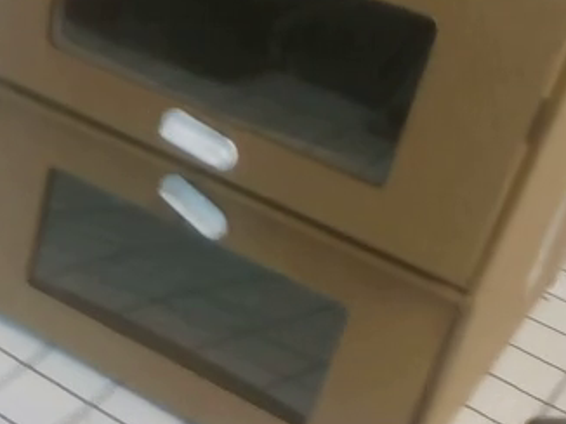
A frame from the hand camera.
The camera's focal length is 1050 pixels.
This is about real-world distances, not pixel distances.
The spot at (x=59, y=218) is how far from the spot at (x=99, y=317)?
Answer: 59 mm.
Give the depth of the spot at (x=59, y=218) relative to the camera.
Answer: 557 mm.
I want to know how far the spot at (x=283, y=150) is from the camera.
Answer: 462 mm.
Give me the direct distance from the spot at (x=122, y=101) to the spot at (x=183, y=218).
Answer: 63 mm.
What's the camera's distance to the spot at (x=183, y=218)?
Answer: 508 mm.
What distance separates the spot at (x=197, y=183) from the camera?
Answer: 498 mm.
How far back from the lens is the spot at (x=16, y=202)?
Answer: 559 mm.
